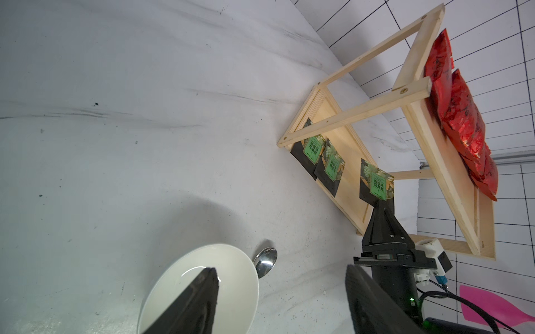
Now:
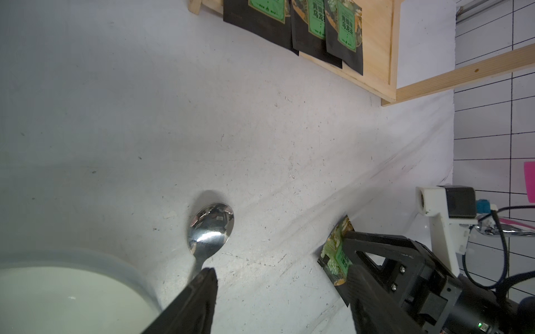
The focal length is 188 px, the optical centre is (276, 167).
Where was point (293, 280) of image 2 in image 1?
[293, 318]
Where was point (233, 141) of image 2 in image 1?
[284, 216]
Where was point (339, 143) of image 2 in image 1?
[336, 232]
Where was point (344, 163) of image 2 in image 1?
[337, 246]
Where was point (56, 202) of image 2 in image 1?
[215, 224]
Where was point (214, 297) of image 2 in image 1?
on the gripper
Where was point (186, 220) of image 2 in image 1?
[253, 252]
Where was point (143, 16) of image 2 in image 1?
[266, 153]
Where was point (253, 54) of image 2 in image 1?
[302, 174]
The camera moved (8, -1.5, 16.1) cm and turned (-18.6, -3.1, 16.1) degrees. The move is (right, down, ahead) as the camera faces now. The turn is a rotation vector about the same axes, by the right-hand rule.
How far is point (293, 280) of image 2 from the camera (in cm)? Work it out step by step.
Same point in image 1: (293, 318)
Lens distortion: small, but non-square pixels can throw off triangulation
Estimated depth: about 22.3 cm
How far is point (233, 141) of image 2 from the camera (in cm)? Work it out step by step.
Same point in image 1: (284, 216)
Lens distortion: small
Without the rotation = (284, 216) rotated by (18.6, 3.1, -16.1) degrees = (298, 149)
Shift in x = 298 - 233 = 65 px
Pixels from centre = 298 - 276 = 22 px
Depth = (focal length * move right - pixels from centre * move ahead) / shift = (188 * 8 - 22 * 16.1) / 65 = (1504 - 354.2) / 65 = 1149.8 / 65 = 17.7 cm
